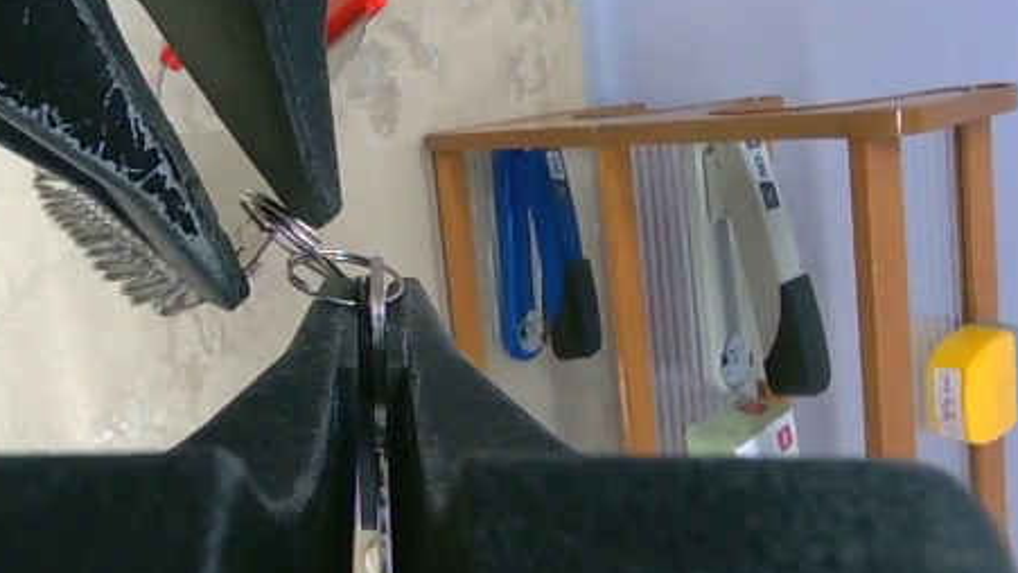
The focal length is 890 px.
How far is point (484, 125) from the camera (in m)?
0.596
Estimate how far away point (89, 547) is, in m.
0.032
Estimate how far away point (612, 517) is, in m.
0.032
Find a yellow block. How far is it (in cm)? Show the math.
Pixel: (976, 377)
Edge pixels: (973, 325), (973, 443)
Apparent size = 443 − 325 = 118 px
True size ≈ 5.0 cm
Depth = focal length × true size / apparent size = 890 × 5.0 / 118 = 37.7 cm
